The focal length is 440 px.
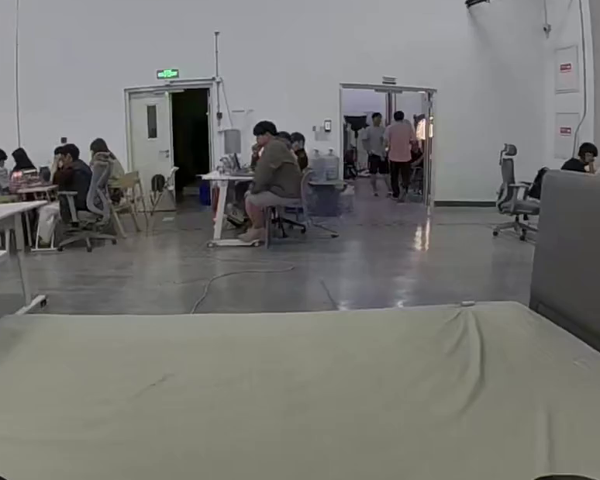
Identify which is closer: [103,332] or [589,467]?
[589,467]

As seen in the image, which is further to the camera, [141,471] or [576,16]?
[576,16]

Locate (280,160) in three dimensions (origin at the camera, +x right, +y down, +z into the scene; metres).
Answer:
(-0.189, -0.781, 4.304)

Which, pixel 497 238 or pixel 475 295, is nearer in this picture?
pixel 475 295

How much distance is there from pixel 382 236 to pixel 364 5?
4123 mm

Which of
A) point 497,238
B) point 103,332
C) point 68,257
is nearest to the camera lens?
point 103,332

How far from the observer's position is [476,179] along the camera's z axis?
7.60 meters

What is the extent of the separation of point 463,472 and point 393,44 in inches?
289.73

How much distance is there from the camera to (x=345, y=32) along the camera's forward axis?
6.79 metres

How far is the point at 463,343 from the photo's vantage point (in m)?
1.24

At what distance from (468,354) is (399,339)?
21.4cm

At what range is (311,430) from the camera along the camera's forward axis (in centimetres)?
84.7

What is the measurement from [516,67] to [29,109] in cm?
864.8

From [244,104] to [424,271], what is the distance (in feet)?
14.15

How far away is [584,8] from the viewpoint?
19.823 feet

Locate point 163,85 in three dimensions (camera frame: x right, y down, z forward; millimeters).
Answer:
(-2154, -2504, 6595)

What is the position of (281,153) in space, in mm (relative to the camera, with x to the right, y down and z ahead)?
(-181, -850, 4301)

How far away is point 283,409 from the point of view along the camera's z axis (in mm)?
923

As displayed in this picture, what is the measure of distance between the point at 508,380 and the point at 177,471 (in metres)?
0.82

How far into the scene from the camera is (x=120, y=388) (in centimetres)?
96.6

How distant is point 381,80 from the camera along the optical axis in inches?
276.84

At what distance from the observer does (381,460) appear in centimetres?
75.2

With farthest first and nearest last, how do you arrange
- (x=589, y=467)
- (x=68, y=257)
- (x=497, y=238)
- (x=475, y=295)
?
(x=497, y=238)
(x=68, y=257)
(x=475, y=295)
(x=589, y=467)
